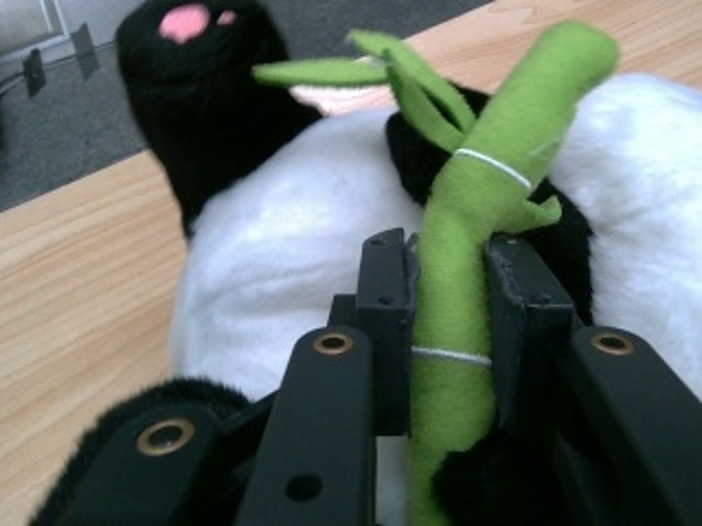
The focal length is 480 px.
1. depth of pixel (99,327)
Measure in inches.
8.7 inches.
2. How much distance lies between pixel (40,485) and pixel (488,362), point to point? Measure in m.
0.191 metres.
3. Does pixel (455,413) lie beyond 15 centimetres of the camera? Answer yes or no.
No.
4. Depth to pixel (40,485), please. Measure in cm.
19.4 centimetres.
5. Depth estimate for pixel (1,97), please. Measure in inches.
50.0 inches.
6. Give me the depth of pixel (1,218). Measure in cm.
25.8 centimetres.
